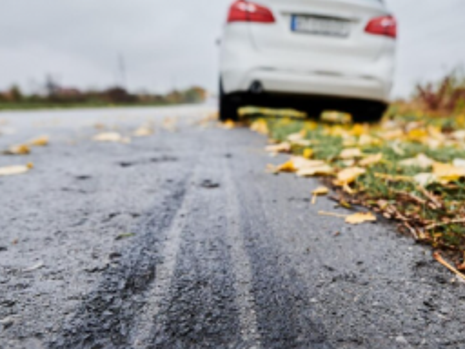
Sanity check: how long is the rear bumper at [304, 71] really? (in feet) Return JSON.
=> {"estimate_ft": 5}
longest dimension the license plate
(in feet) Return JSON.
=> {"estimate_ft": 2}
